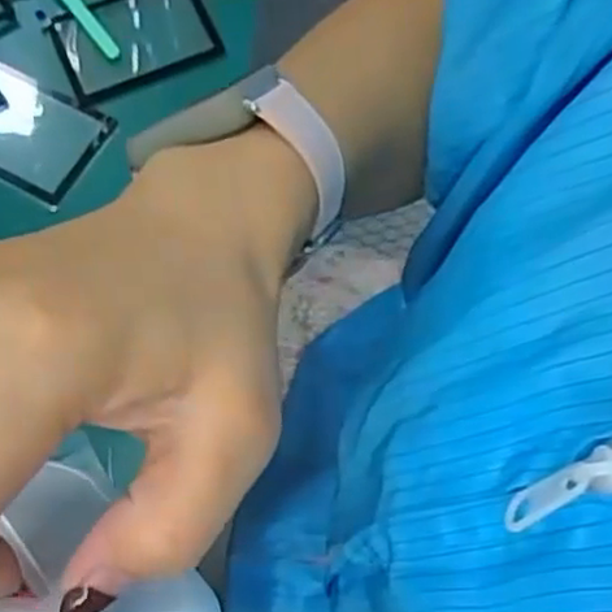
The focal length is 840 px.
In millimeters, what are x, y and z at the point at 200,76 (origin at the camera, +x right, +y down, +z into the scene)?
(-58, -119, 467)

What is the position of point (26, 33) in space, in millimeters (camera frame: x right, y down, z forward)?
(-153, -145, 469)

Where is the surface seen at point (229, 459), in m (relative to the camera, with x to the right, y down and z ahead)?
(-0.016, 0.032, 0.173)

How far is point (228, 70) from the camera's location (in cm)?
46.9

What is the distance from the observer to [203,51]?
18.57 inches

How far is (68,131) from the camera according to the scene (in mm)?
446

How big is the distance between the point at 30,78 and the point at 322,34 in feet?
0.665

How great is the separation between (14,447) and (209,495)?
42mm

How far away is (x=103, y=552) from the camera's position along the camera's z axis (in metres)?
0.165

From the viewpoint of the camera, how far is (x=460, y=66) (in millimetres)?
289

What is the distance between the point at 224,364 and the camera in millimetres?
179

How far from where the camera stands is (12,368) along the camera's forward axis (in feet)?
0.504

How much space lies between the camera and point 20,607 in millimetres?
173

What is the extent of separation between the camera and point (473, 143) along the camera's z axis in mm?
287

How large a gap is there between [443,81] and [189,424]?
6.70 inches

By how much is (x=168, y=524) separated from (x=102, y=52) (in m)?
0.360

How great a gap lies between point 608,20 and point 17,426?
6.73 inches
